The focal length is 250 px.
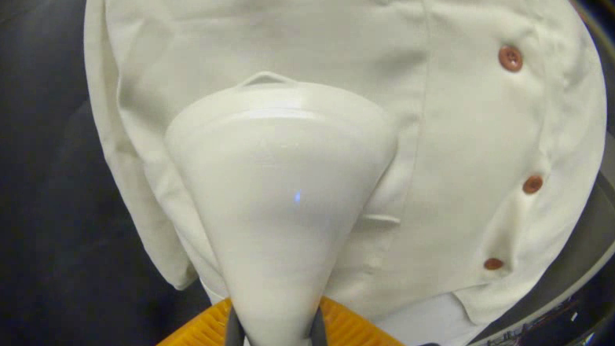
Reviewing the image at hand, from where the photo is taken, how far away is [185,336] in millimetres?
78

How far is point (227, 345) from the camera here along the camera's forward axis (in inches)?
3.04

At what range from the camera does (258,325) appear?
9.6 cm

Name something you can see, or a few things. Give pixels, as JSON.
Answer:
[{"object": "white garment steamer", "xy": [279, 214]}, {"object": "cream shirt", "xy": [323, 17]}]

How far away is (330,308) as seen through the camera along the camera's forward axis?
0.114 metres

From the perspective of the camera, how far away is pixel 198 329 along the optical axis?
8.6cm

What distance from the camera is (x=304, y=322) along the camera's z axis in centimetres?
9.9
